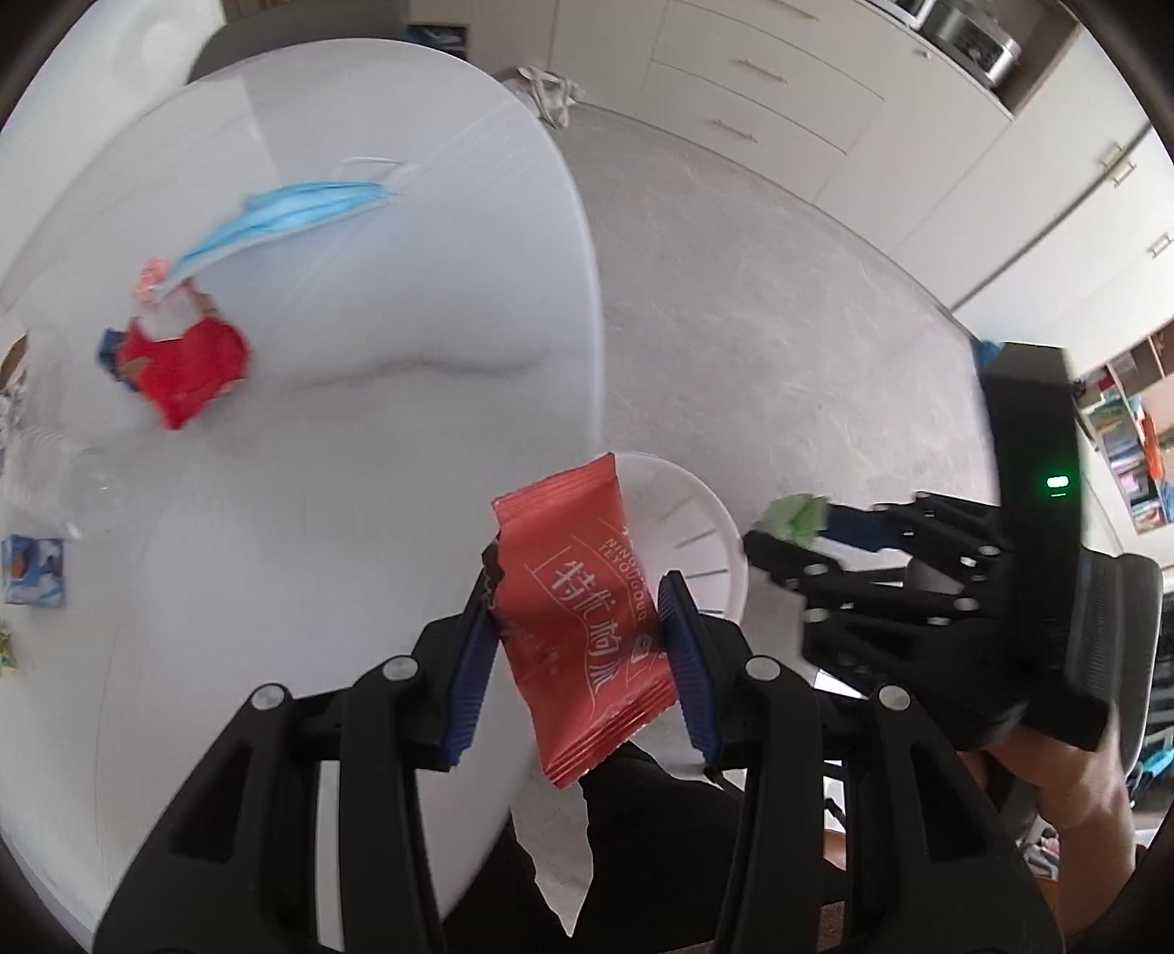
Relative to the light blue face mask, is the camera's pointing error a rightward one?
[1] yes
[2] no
1
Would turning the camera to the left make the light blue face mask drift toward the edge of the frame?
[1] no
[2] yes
1
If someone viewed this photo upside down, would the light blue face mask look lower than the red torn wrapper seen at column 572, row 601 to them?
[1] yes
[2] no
1
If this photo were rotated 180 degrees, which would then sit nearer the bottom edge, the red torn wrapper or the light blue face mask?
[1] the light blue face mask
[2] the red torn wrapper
1
